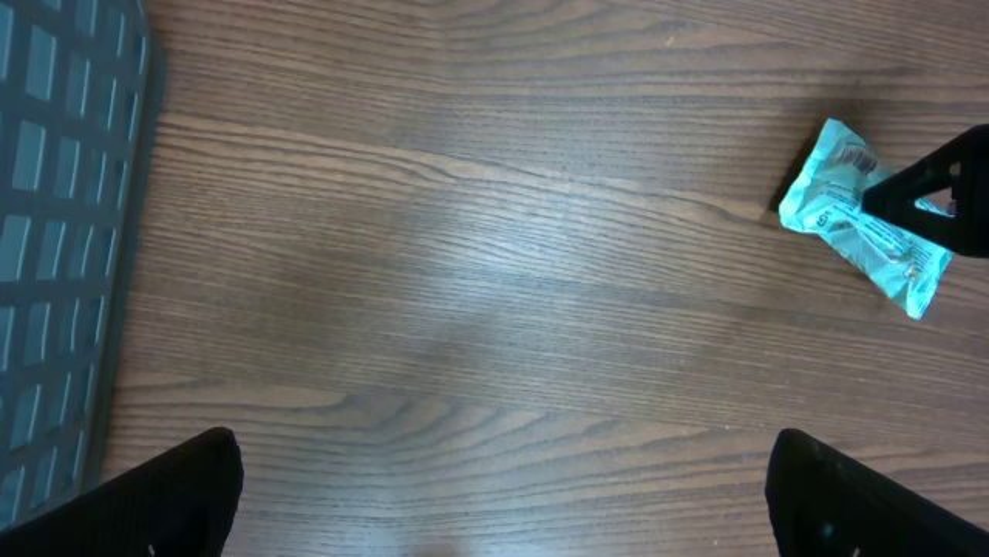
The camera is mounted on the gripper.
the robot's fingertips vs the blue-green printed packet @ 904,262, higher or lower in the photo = lower
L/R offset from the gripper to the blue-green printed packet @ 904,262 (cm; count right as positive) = 27
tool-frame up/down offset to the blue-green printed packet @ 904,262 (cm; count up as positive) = -6
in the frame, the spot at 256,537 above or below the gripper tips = below
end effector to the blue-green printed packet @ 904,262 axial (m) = 0.23
